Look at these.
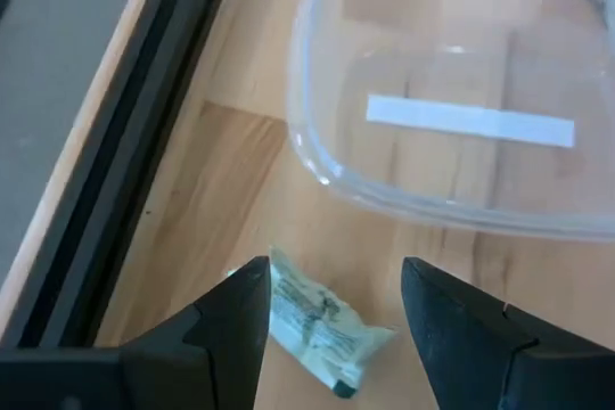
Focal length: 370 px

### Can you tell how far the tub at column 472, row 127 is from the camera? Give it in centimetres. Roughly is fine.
15 centimetres

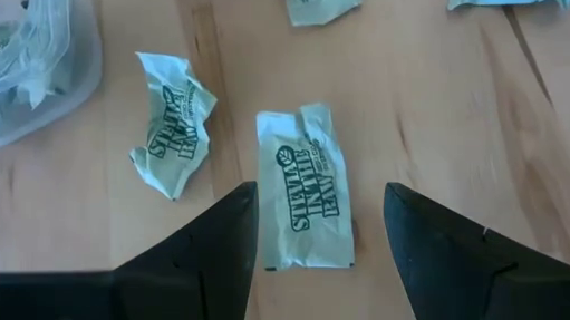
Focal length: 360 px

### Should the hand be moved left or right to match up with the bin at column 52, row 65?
left

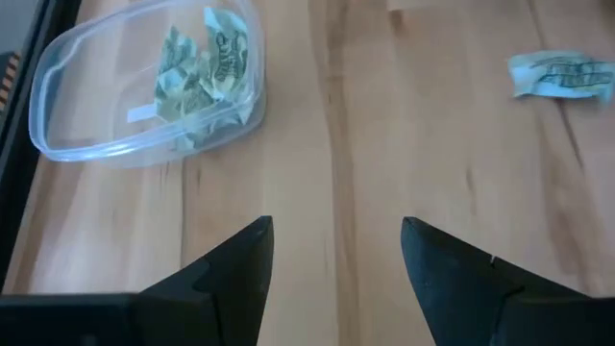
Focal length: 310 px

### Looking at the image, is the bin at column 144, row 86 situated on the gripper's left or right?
left

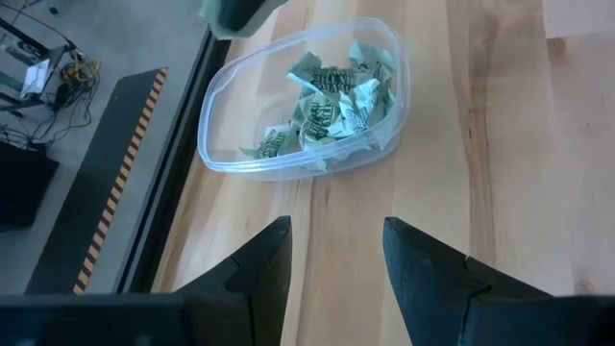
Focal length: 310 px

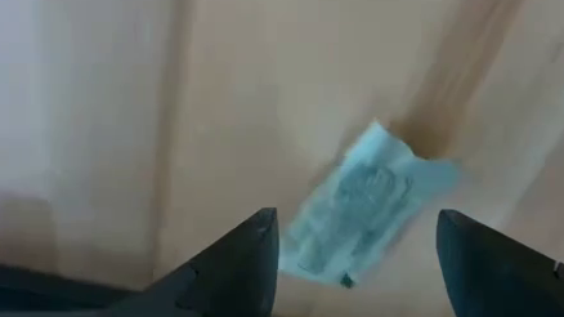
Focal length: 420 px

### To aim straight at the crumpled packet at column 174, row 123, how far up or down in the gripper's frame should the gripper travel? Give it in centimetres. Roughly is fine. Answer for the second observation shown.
up: 1 centimetre

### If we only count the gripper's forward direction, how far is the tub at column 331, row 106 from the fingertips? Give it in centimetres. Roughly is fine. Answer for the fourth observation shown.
11 centimetres

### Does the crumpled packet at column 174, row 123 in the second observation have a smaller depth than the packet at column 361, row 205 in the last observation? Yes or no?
no

